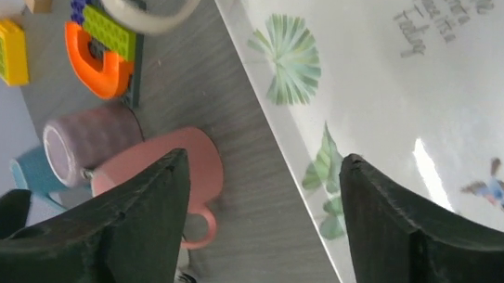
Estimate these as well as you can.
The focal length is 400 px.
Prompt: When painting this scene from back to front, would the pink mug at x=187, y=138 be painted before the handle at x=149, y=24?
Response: Yes

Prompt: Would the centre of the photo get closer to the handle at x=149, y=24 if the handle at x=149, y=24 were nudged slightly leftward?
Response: No

